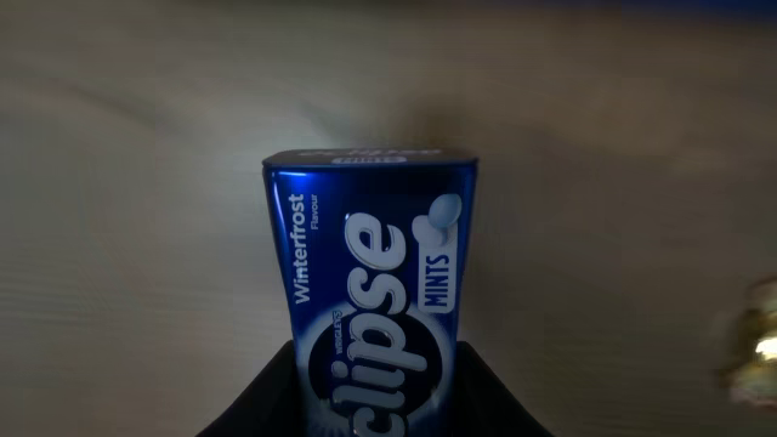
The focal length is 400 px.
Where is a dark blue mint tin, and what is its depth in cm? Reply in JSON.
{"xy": [370, 206], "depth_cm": 6.8}
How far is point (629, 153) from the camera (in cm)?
18.6
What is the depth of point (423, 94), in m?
0.184
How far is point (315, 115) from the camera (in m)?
0.186
